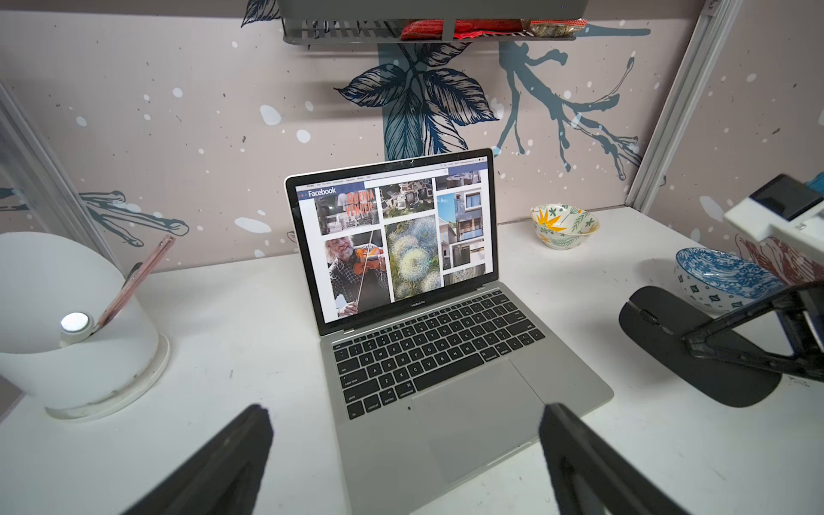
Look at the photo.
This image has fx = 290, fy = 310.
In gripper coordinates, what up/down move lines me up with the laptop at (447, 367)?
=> Down 20.0cm.
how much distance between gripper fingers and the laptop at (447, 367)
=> 29.0cm.
